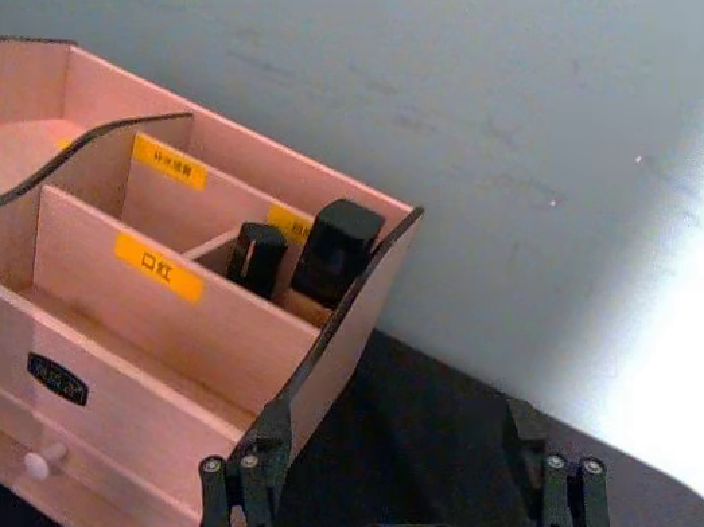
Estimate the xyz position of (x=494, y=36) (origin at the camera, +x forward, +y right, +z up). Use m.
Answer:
(0.351, 0.097, 0.154)

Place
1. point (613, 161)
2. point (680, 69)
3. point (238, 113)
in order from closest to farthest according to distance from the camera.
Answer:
1. point (680, 69)
2. point (613, 161)
3. point (238, 113)

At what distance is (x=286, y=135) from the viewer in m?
0.427

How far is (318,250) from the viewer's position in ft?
0.800

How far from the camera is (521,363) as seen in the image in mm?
436

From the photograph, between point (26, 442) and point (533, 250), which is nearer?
point (26, 442)

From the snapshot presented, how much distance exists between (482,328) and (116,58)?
38.4cm

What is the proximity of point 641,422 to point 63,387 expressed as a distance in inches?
16.30

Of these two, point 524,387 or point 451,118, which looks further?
point 524,387

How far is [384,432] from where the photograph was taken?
344 millimetres

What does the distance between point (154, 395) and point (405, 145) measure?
10.57 inches

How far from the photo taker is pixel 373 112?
397 mm

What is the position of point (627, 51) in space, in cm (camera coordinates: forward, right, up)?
(32.9, 17.8, 13.7)

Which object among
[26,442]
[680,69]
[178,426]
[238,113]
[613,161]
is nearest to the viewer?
[178,426]

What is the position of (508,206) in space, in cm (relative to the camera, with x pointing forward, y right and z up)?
(39.1, 11.7, 4.3)

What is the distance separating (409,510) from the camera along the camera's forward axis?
11.73 inches

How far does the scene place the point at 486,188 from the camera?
1.285ft

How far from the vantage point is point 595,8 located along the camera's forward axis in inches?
12.83

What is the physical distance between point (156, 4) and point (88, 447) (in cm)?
34.9

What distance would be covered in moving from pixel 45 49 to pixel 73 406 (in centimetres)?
25.8

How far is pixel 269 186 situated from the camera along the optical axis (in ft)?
1.134

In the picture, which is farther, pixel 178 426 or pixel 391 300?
pixel 391 300

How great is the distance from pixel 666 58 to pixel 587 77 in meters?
0.048
